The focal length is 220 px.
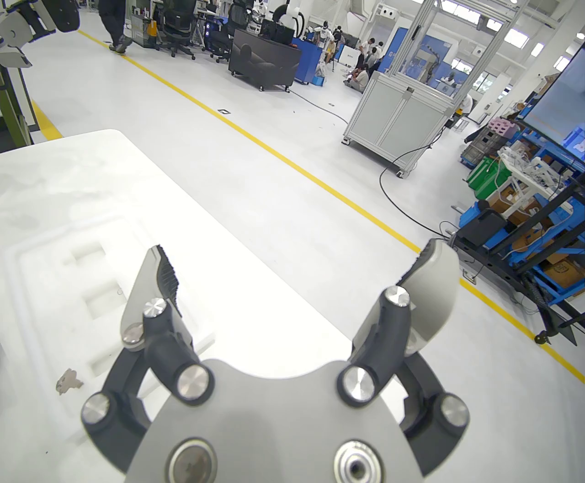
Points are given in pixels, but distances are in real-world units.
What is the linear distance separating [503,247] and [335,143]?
6.573ft

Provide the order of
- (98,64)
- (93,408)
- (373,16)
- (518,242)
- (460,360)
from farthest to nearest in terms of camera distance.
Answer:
(373,16) → (98,64) → (518,242) → (460,360) → (93,408)

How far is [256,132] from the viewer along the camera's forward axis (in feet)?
7.301

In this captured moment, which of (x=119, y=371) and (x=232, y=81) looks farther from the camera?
(x=232, y=81)

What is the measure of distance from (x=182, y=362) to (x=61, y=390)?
0.362m

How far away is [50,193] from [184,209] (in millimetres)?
273

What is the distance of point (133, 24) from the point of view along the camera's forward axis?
2.938 metres

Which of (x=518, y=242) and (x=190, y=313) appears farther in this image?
(x=518, y=242)

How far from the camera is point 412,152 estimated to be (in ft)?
8.068

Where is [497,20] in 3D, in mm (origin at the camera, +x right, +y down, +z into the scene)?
(2043, -2024, 1725)

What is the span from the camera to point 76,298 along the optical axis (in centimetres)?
31.7

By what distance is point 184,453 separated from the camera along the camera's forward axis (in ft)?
0.145

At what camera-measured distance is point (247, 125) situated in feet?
7.445

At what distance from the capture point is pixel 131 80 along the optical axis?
2233mm

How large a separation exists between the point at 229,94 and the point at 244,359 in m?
3.120

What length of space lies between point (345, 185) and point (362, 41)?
5.862 m

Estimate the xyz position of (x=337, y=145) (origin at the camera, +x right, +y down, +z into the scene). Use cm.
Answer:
(66.9, -109.5, 268.2)

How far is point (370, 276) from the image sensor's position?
1391 mm

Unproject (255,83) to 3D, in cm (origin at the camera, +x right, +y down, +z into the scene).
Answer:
(-41.1, -222.3, 315.6)

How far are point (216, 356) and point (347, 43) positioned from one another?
765.3cm

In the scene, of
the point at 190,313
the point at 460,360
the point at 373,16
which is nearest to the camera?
the point at 190,313

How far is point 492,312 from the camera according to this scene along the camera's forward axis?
1.529 metres

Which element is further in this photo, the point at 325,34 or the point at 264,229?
the point at 325,34
